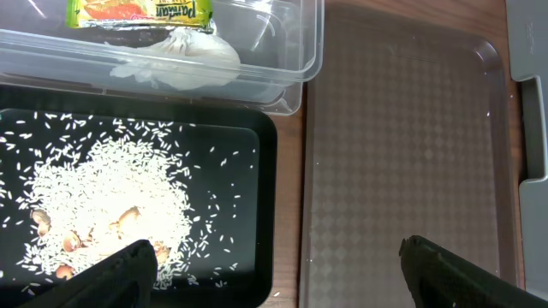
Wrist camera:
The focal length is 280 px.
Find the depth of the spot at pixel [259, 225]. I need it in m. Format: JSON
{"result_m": 0.298}
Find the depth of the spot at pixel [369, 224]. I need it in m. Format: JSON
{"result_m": 0.330}
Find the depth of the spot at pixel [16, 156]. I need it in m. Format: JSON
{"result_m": 0.252}
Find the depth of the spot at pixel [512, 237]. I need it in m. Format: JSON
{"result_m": 0.372}
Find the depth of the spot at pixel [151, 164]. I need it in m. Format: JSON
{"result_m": 0.279}
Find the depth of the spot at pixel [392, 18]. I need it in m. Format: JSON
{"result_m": 0.372}
